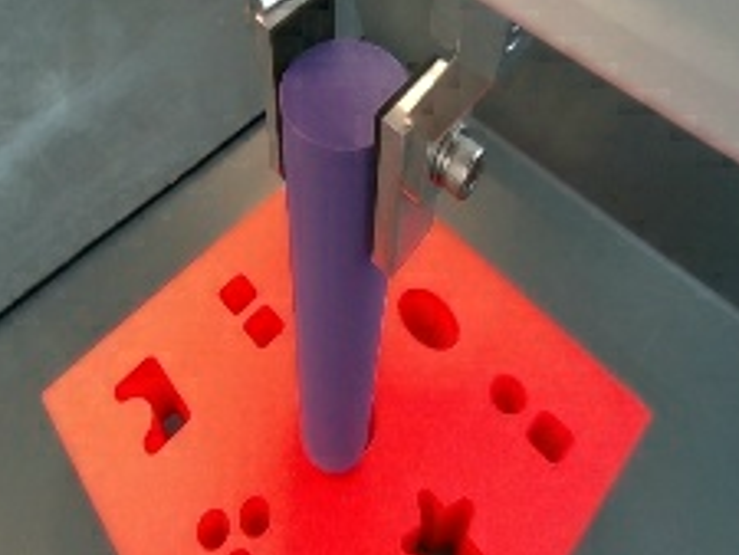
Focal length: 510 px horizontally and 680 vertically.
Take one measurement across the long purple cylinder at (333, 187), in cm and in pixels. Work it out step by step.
True size ≈ 14.0 cm
Opposite edges: (308, 453), (347, 41)
Size in the image = √((347 − 308)² + (453 − 41)²) = 414 px
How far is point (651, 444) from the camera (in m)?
0.299
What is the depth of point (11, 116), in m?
0.369
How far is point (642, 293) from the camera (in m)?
0.347
